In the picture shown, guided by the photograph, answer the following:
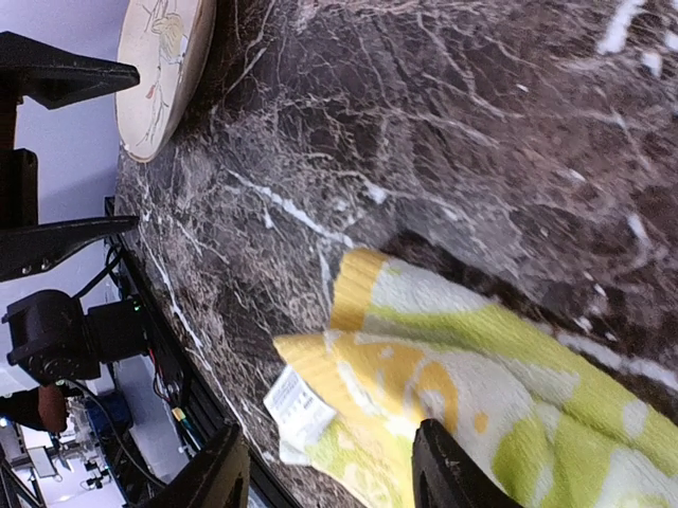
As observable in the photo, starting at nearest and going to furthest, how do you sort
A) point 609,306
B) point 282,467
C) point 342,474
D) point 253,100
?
point 609,306 < point 342,474 < point 253,100 < point 282,467

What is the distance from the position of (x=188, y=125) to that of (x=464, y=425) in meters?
0.253

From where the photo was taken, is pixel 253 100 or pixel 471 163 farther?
pixel 253 100

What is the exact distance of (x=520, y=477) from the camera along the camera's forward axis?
83 millimetres

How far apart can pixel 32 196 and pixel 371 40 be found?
0.643 feet

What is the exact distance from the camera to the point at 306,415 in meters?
0.148

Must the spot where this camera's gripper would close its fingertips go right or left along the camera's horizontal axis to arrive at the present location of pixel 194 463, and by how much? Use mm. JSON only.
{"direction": "left", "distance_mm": 31}

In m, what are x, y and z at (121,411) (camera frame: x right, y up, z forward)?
(-0.396, -0.298, 0.572)

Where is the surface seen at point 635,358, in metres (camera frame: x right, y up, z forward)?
(0.093, -0.031, 0.080)

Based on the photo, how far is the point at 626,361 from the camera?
8.2 centimetres

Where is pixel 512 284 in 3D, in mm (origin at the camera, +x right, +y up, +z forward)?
(59, -9, 108)

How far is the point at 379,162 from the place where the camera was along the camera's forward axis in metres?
0.136

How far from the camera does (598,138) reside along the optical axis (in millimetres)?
81

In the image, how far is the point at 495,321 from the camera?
0.101 m

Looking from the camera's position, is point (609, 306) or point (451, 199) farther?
point (451, 199)

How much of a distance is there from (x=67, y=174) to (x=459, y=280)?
49.9 cm

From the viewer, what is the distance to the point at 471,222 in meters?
0.115

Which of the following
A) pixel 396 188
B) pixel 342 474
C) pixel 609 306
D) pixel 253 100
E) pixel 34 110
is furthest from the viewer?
pixel 34 110

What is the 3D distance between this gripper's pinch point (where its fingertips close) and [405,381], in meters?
0.028

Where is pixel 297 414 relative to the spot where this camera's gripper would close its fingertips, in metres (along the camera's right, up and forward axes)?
(-0.015, -0.019, 0.058)

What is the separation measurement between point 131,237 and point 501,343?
39.6cm

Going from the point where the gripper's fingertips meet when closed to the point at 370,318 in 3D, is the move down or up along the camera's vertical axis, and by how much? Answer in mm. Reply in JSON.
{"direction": "up", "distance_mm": 30}

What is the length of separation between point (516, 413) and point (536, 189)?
6.7 centimetres

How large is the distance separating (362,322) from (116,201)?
1.377 ft

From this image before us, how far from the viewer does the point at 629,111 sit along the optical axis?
0.072 m

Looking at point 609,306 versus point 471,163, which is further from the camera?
point 471,163

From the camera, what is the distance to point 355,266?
0.412 ft
